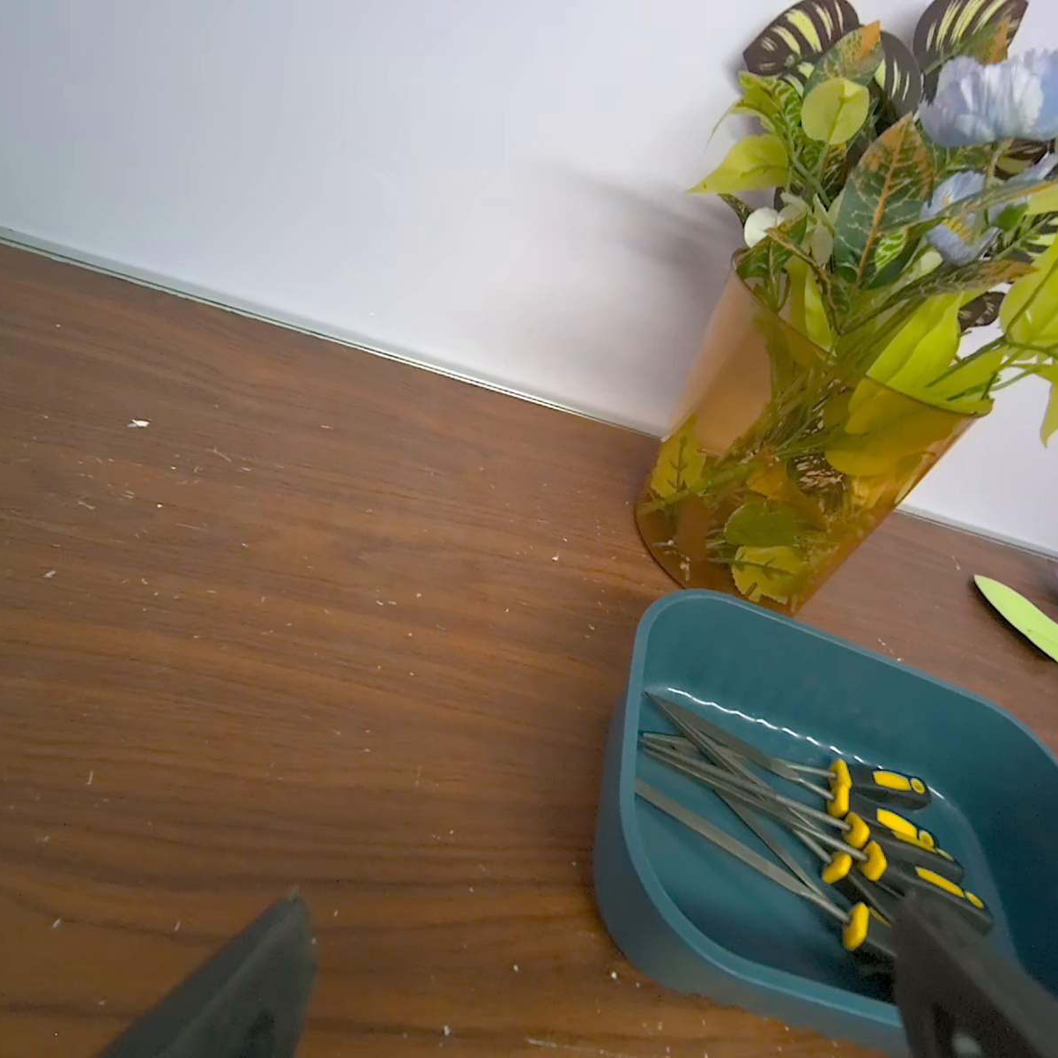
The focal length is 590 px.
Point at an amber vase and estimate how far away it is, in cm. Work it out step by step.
Position in the image: (797, 450)
Edges: (678, 413), (876, 527)
Size in the image = sqrt((876 - 678)^2 + (527 - 413)^2) = 228 px
Physical size: about 14.0 cm
Distance from the camera = focal length * physical size / size in the image = 590 * 14.0 / 228 = 36.2 cm
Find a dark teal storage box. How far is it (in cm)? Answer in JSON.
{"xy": [996, 828], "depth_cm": 32.8}
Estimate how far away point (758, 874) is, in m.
0.28
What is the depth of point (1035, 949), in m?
0.29
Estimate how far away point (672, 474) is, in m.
0.41
